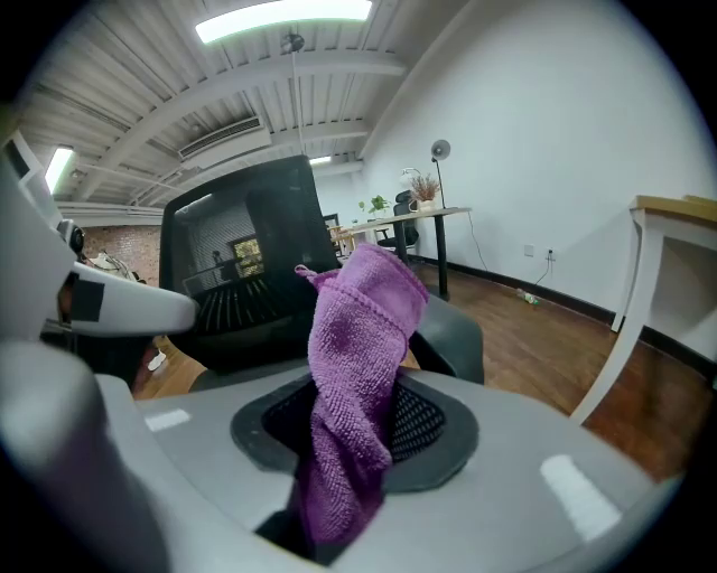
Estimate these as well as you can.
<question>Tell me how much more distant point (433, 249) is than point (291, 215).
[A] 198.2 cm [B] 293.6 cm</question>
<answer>A</answer>
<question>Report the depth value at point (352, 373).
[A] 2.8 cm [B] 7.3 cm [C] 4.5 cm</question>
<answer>B</answer>
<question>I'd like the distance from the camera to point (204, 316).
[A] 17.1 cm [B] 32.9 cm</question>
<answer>B</answer>
